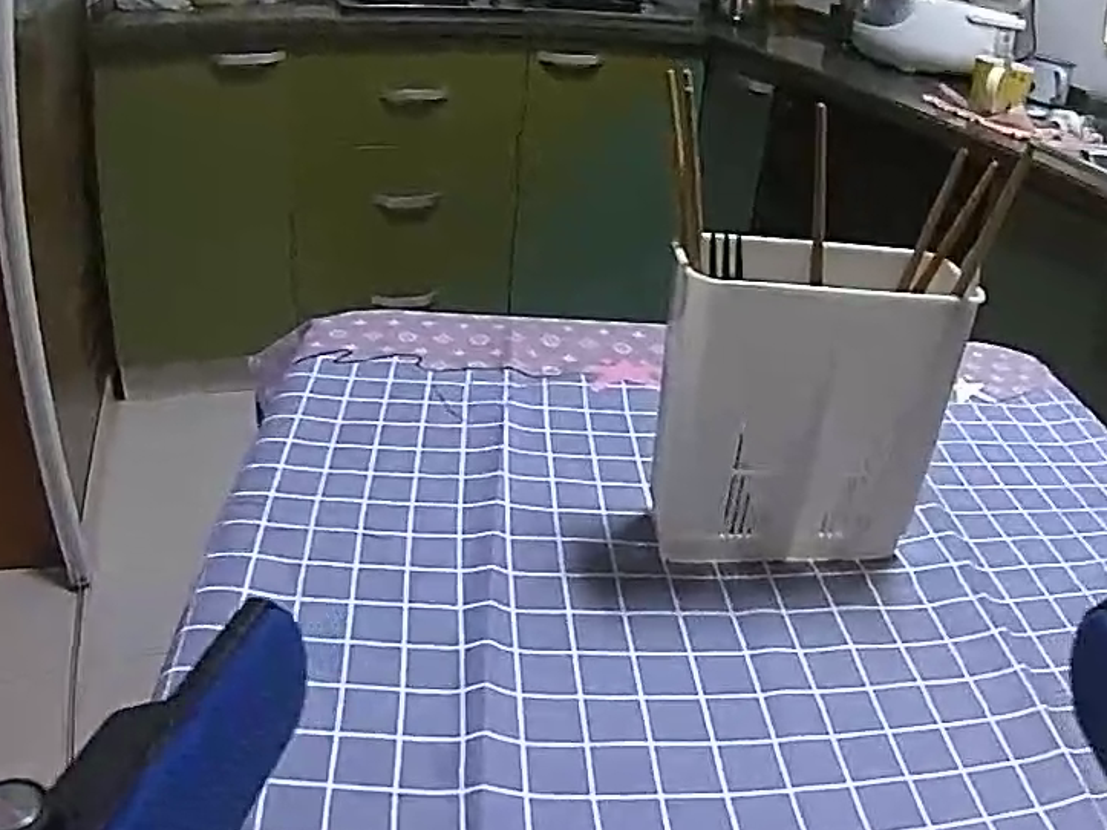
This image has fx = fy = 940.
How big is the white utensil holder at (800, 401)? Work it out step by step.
True span ≈ 16.6 cm
Edges: (800, 560), (832, 245)
Apparent span = √((832 - 800)² + (560 - 245)²) = 317 px
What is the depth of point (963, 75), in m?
1.75
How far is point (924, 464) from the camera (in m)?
0.47
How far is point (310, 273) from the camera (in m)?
1.84
